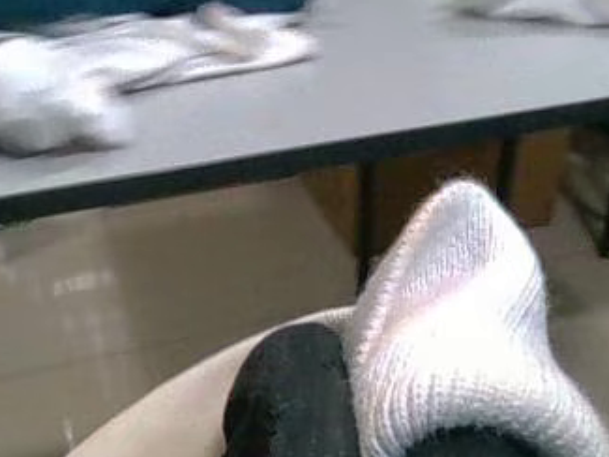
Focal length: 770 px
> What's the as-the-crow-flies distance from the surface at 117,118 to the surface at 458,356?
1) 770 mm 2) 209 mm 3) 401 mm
3) 401 mm
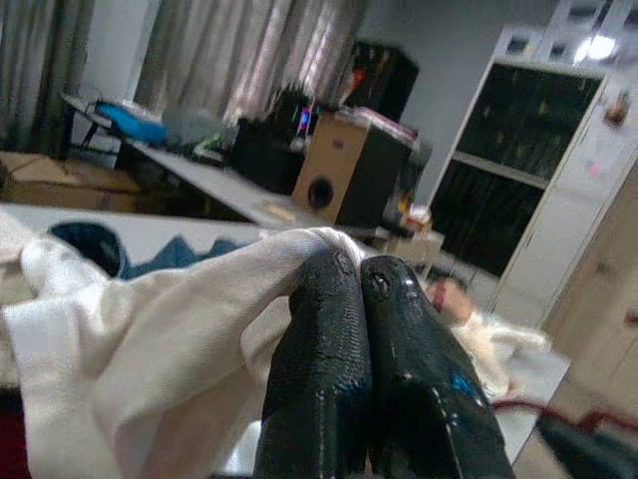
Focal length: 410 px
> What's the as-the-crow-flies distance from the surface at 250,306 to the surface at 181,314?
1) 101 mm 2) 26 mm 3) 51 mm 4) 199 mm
2) 26 mm
